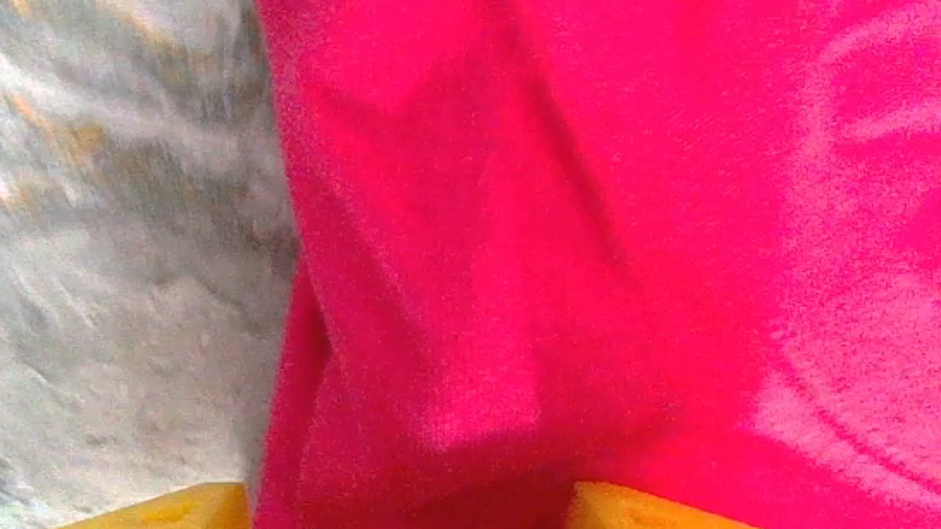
[INFO] lateral and vertical end effector move to the red t-shirt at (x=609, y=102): 30 mm to the right / 50 mm up.
[INFO] the red t-shirt approach depth from the fingertips: 32 mm.
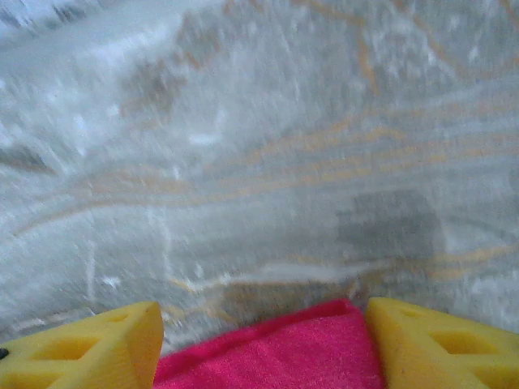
[INFO] lateral and vertical end effector move to the red cloth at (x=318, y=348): 16 mm to the right / 8 mm down.
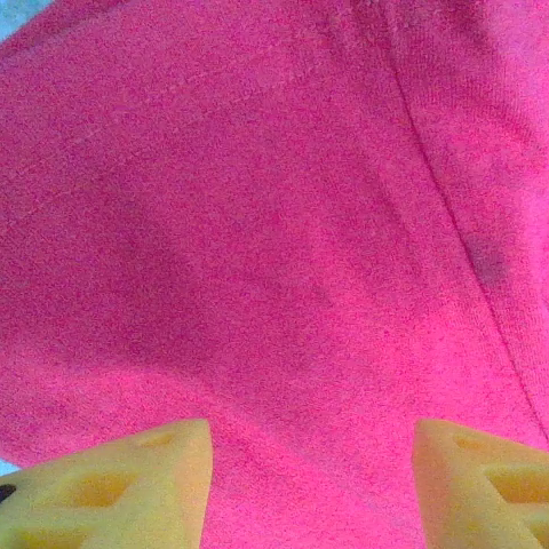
[INFO] lateral and vertical end effector move to the red cloth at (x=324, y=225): 3 mm to the right / 34 mm up.
